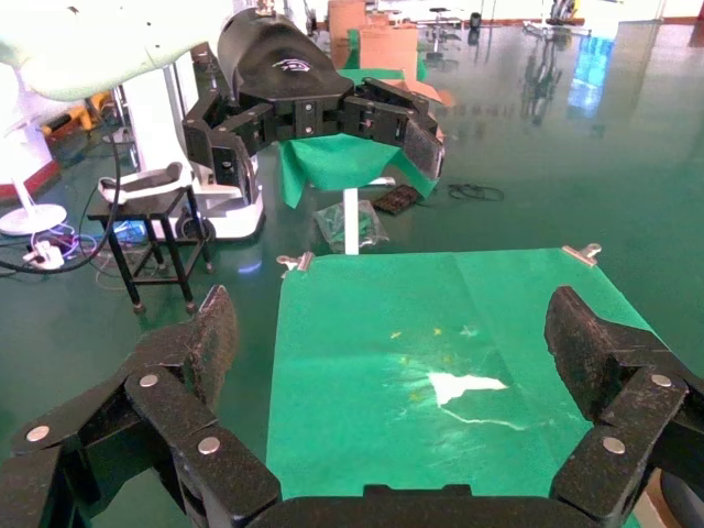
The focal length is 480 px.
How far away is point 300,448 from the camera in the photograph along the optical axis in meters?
0.61

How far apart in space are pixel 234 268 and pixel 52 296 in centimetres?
75.9

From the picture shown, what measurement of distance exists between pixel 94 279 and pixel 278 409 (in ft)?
5.87

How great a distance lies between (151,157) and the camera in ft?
7.32

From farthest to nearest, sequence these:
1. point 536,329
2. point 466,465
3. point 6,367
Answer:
1. point 6,367
2. point 536,329
3. point 466,465

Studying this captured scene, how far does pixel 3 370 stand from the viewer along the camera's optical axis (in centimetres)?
167.7

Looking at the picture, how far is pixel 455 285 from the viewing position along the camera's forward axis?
2.906 ft

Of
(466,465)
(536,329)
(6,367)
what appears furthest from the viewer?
(6,367)

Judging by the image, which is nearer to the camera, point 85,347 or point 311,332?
point 311,332

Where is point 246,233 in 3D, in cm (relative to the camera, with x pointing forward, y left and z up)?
(245.1, 53.3, 15.3)

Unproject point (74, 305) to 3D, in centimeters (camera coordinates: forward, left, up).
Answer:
(196.9, 114.0, -17.0)

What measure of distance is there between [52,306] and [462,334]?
6.046 feet

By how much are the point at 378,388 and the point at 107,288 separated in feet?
5.76

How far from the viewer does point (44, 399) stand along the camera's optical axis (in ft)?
5.15

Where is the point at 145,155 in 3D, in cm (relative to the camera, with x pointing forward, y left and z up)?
(222.4, 95.2, 50.0)

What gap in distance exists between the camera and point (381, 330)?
2.581 feet

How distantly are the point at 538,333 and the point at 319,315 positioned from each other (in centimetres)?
36.1

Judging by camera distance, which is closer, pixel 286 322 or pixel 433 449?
pixel 433 449

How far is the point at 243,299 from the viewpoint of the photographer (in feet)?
6.73

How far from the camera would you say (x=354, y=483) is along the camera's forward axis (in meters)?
0.56

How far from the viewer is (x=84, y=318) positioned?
74.73 inches

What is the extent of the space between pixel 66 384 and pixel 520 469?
5.186 feet
